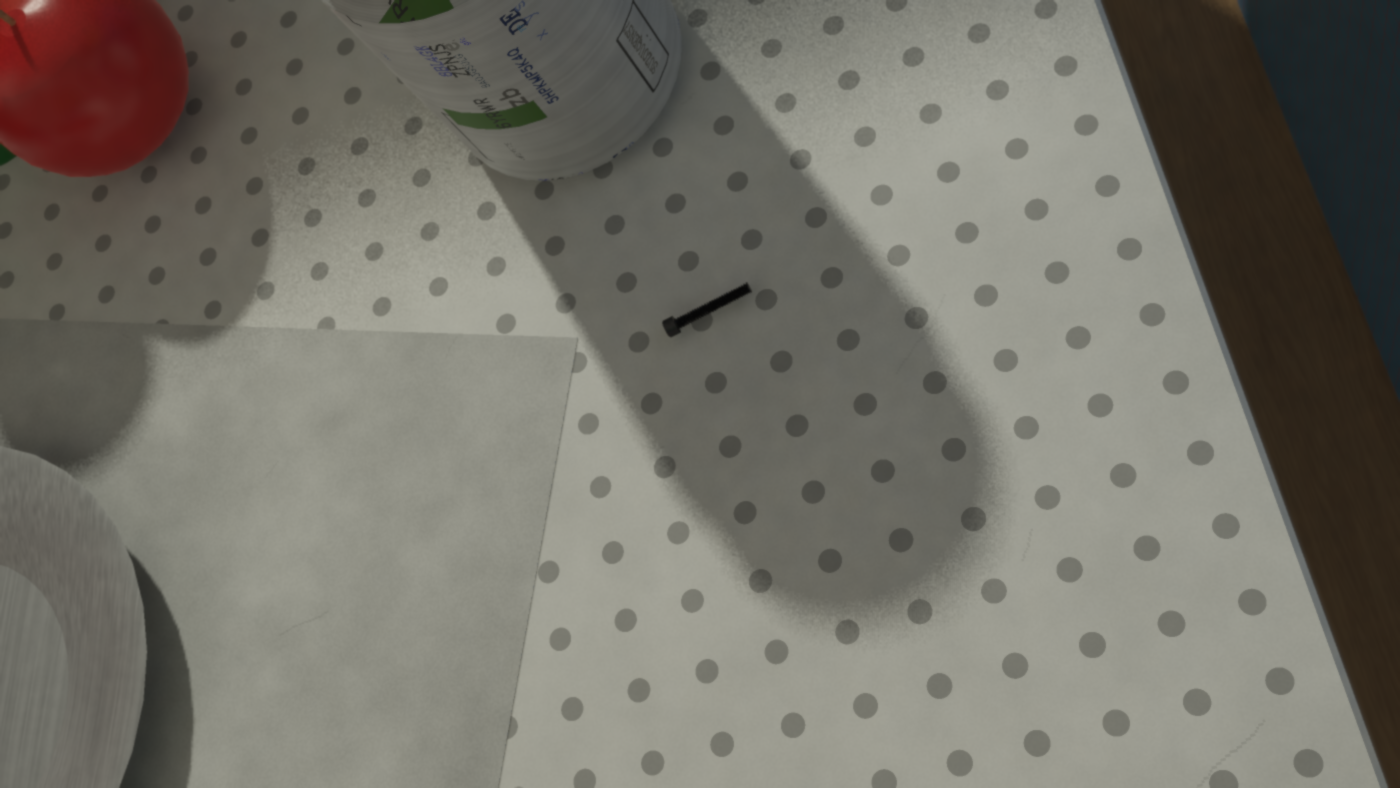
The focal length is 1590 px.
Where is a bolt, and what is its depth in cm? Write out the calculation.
Pixel: (704, 310)
Opposite edges: (665, 329), (750, 287)
Size in pixels = √((750 − 665)² + (329 − 287)²) = 95 px
Actual size ≈ 3.0 cm
Depth = focal length × actual size / size in pixels = 1590 × 3.0 / 95 = 50.2 cm
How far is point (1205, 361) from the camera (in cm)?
45.9
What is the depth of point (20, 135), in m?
0.565
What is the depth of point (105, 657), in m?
0.533
